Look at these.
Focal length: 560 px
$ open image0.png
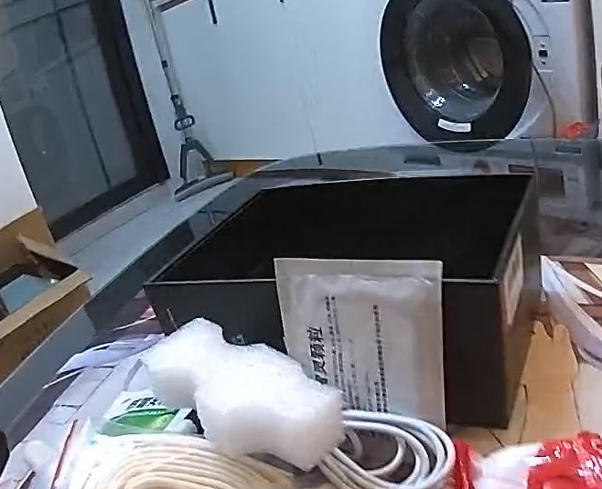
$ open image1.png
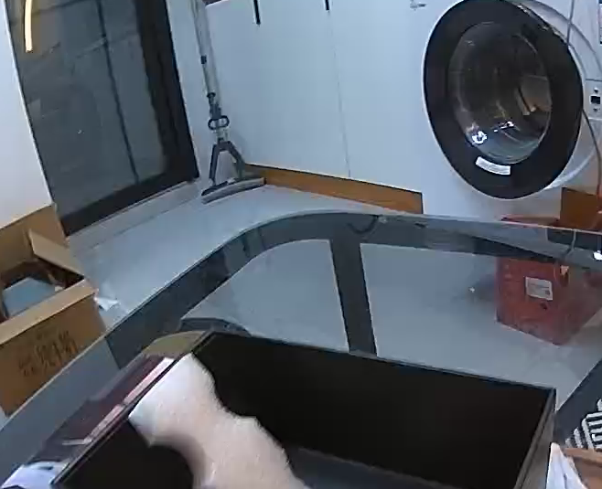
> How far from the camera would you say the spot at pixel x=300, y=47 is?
The depth is 188.0 cm.
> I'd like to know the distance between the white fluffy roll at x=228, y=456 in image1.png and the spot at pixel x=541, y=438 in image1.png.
About 13.1 cm.
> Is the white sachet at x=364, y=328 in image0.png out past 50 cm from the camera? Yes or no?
no
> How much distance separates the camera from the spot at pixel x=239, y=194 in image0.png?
Roughly 69.9 cm.
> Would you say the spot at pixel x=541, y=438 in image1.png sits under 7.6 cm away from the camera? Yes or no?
no
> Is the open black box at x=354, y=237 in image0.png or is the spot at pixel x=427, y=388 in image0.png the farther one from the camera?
The open black box at x=354, y=237 in image0.png, by depth.
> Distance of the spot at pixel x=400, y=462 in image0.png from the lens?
Roughly 19.5 cm from the viewpoint.
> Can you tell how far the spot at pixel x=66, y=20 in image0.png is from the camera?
That's 209.2 cm.
